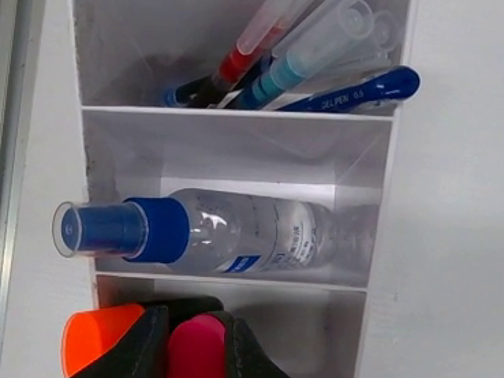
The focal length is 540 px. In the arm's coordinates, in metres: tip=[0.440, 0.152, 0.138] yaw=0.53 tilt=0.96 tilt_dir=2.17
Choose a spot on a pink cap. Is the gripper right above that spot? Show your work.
Pink cap: at (196, 350)
Spot straight below the gripper: (196, 326)
Offset right in the picture ~ 0.001 m
Offset up in the picture ~ -0.006 m
Picture right, in the arm's axes = (cos(yaw), sin(yaw)) = (cos(0.53), sin(0.53)) = (0.863, 0.506)
Picture up, in the arm's axes = (-sin(yaw), cos(yaw)) = (-0.506, 0.863)
Move = offset right * picture right + offset up * picture up = 0.001 * (0.863, 0.506) + (-0.006) * (-0.506, 0.863) = (0.004, -0.005) m
Target = tip + move = (0.440, 0.152) + (0.004, -0.005) = (0.444, 0.147) m
Length of the move = sqrt(0.004**2 + (-0.005)**2) = 0.006 m
Lined up (within 0.02 m)? 0.006 < 0.02, so yes
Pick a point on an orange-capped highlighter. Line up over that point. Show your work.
Orange-capped highlighter: at (96, 330)
Spot straight below the gripper: (196, 326)
Offset right in the picture ~ -0.034 m
Offset up in the picture ~ -0.003 m
Picture right, in the arm's axes = (cos(yaw), sin(yaw)) = (cos(0.53), sin(0.53)) = (0.863, 0.506)
Picture up, in the arm's axes = (-sin(yaw), cos(yaw)) = (-0.506, 0.863)
Move = offset right * picture right + offset up * picture up = -0.034 * (0.863, 0.506) + (-0.003) * (-0.506, 0.863) = (-0.028, -0.020) m
Target = tip + move = (0.440, 0.152) + (-0.028, -0.020) = (0.412, 0.132) m
Length of the move = sqrt((-0.028)**2 + (-0.020)**2) = 0.034 m
Lined up before the move (within 0.02 m)? 0.034 >= 0.02, so no
